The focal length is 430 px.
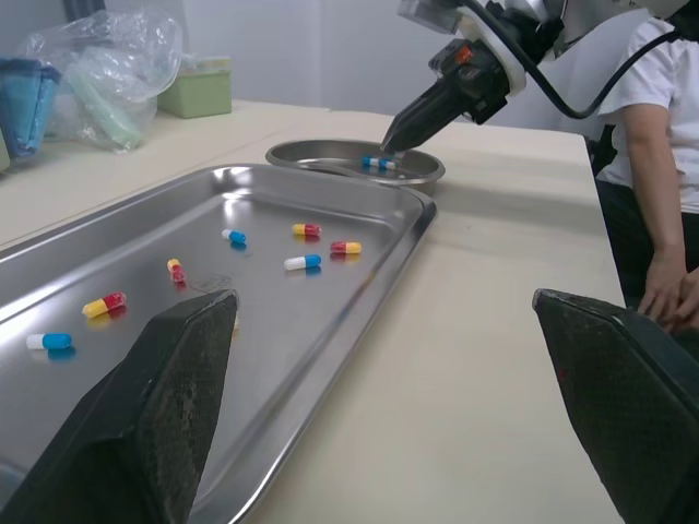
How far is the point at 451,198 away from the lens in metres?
0.38

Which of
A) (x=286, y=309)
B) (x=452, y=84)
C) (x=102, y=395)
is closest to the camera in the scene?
(x=102, y=395)

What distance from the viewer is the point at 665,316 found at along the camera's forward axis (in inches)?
32.39

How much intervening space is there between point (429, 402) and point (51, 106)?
492 millimetres

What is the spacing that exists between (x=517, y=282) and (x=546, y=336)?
0.602ft

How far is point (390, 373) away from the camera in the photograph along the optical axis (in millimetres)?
196

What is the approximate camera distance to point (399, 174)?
0.44 m

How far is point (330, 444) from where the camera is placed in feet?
0.53

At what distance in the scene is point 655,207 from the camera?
84.6cm

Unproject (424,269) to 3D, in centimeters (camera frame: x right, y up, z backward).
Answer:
(4.5, -0.5, -27.9)

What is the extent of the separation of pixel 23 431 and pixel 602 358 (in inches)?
7.76

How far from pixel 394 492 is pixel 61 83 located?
2.016 ft

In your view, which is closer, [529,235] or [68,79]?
[529,235]

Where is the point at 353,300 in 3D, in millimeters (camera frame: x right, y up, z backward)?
(0, -22, -243)

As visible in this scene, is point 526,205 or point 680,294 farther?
point 680,294

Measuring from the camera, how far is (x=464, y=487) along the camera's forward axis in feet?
0.48

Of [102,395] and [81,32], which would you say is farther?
[81,32]

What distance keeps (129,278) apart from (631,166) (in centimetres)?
95.4

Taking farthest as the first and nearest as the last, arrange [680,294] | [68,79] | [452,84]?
1. [680,294]
2. [68,79]
3. [452,84]

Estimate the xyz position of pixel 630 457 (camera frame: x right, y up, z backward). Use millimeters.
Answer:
(45, -32, -69)

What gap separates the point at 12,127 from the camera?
42.8 cm

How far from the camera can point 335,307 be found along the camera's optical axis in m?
0.24

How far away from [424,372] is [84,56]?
1.923 feet
